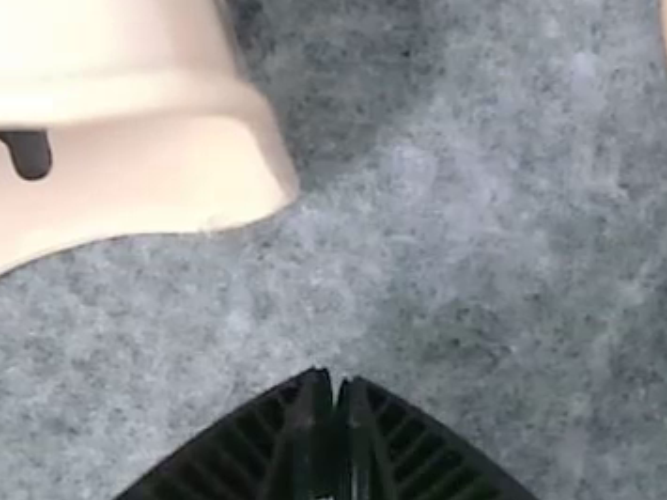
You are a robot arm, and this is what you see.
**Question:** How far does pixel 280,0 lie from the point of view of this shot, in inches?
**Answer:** 6.6 inches

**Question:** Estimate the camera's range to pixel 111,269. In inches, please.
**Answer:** 6.6 inches

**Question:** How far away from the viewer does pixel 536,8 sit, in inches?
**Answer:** 6.4 inches

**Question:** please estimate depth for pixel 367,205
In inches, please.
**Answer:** 6.4 inches

